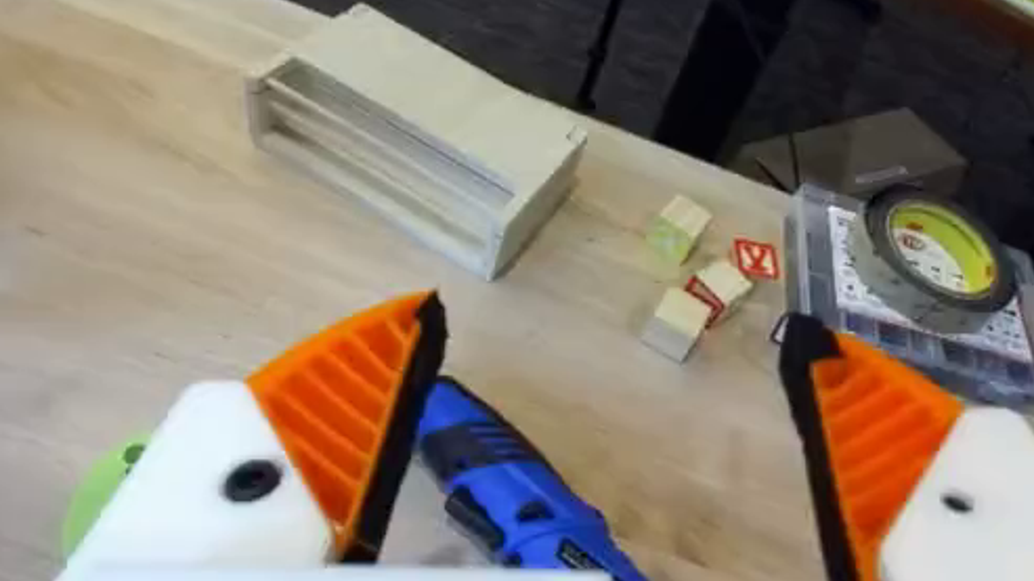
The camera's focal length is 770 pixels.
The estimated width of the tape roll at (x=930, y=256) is 0.11 metres.
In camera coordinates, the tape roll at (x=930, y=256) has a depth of 0.55 metres.
